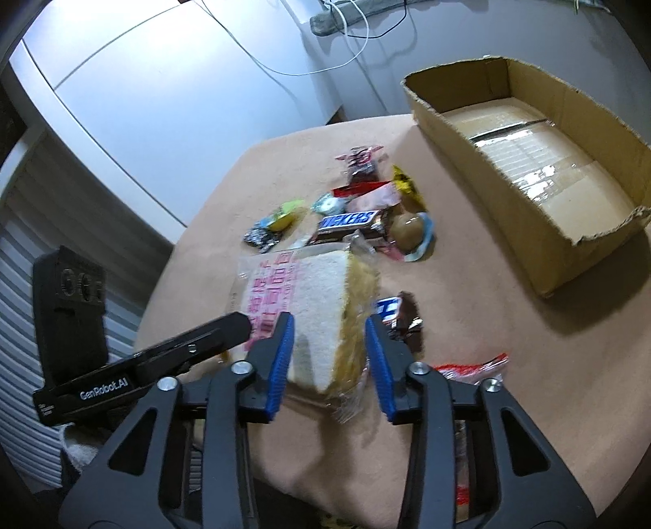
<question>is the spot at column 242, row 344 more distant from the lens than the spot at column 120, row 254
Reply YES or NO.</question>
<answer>NO</answer>
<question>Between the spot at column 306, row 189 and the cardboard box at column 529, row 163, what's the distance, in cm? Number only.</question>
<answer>24.2</answer>
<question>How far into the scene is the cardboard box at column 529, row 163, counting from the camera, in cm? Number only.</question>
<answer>16.2</answer>
